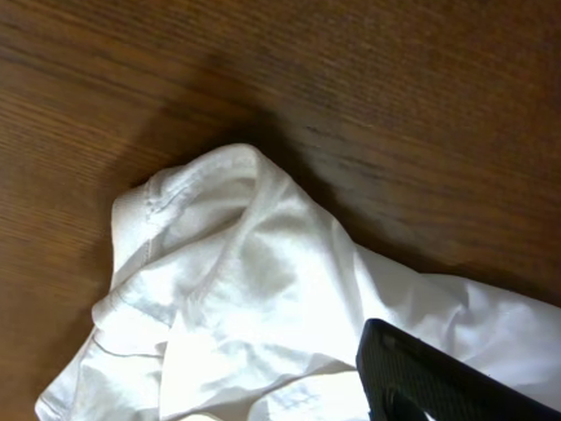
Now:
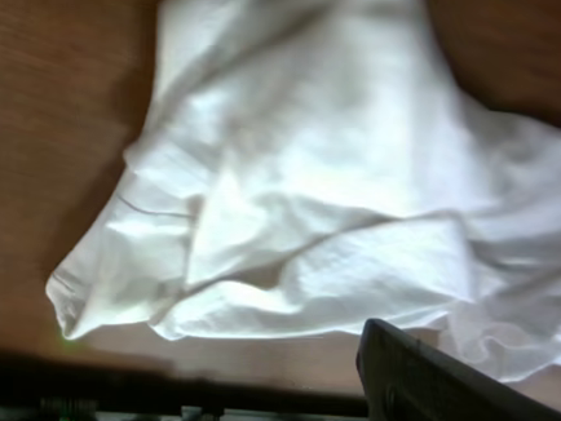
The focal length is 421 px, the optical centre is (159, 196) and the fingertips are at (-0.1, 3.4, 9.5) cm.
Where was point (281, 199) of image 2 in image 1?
[244, 345]
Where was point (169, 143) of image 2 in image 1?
[129, 306]
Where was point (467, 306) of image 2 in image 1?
out of view
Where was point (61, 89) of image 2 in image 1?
[41, 254]
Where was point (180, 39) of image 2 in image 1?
[130, 231]
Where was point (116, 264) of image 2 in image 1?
[92, 396]
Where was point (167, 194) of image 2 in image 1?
[134, 341]
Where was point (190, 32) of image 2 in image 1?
[138, 227]
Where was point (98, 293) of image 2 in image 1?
out of view
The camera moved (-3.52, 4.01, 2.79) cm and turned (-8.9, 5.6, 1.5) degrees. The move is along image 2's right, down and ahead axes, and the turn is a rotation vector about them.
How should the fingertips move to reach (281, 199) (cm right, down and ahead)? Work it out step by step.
Match in image 1: (244, 345)
Lens distortion: small
Without the rotation = (244, 345) rotated by (8.9, -5.6, -1.5) degrees = (202, 271)
Parallax in x = 202 - 281 = -79 px
Pixels from centre = 202 - 159 = 43 px
Depth = (focal length · move right - pixels from centre · move ahead) / parallax = (421 · (-3.52) - 43 · 2.79) / (-79) = (-1481.92 - 119.97) / (-79) = -1601.89 / (-79) = 20.3 cm
Right of the camera = (x - centre x) · depth / focal length = (281 - 159) · 20.3 / 421 = 5.9 cm
Down from the camera = (y - centre y) · depth / focal length = (199 - 196) · 20.3 / 421 = 0.1 cm
Offset = (right, down, depth) - fingertips = (5.9, 0.1, 20.3) - (-0.1, 3.4, 9.5) = (6.0, -3.3, 10.8) cm
Between the fingers? no
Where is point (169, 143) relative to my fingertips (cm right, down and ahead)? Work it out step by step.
Match in image 1: (129, 306)
Lens distortion: small
Without the rotation = (129, 306) rotated by (8.9, -5.6, -1.5) degrees = (91, 240)
Parallax in y = 240 - 143 = 97 px
Pixels from centre = 240 - 196 = 44 px
Depth = (focal length · move down - pixels from centre · move ahead) / parallax = (421 · 4.01 - 44 · 2.79) / 97 = (1688.21 - 122.76) / 97 = 1565.45 / 97 = 16.1 cm
Right of the camera = (x - centre x) · depth / focal length = (169 - 159) · 16.1 / 421 = 0.4 cm
Down from the camera = (y - centre y) · depth / focal length = (143 - 196) · 16.1 / 421 = -2.0 cm
Offset = (right, down, depth) - fingertips = (0.4, -2.0, 16.1) - (-0.1, 3.4, 9.5) = (0.5, -5.4, 6.6) cm
Between the fingers? no
